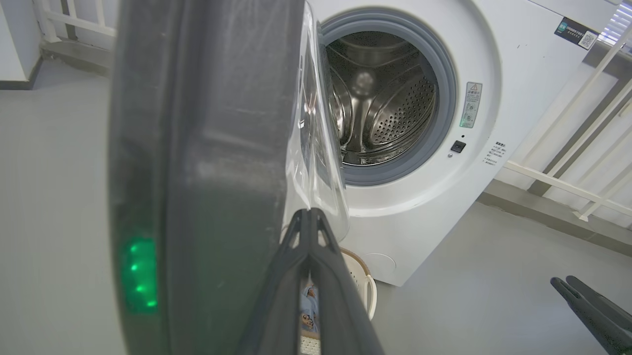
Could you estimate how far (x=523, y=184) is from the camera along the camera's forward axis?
1.358 m

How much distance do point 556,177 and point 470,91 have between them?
1.353 metres

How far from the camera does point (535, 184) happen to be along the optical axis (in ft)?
4.400

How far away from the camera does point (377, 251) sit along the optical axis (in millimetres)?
610

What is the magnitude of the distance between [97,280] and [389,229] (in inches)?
25.37

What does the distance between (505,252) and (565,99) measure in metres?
0.720

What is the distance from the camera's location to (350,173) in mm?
525

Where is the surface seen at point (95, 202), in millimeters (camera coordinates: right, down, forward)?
(-591, 85, 637)

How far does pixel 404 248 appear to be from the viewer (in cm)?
58.8

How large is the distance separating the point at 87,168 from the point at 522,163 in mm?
1839

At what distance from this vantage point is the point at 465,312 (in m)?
0.669

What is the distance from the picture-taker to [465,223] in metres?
1.023

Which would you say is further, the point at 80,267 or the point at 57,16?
the point at 57,16

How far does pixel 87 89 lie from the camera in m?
1.035

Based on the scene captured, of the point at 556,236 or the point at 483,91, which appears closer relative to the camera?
the point at 483,91

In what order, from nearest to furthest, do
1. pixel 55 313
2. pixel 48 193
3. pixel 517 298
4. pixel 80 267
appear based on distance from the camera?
1. pixel 55 313
2. pixel 80 267
3. pixel 48 193
4. pixel 517 298

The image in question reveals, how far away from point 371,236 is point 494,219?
0.885 metres

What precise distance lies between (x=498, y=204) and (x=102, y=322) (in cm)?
158.9

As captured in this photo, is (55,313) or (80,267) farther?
(80,267)

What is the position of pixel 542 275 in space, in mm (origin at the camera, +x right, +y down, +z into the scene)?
(861, 396, 884)

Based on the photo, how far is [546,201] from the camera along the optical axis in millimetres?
1322

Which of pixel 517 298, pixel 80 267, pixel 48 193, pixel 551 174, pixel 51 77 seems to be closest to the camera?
pixel 80 267

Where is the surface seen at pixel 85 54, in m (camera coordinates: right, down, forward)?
(-1.126, -0.574, 1.141)
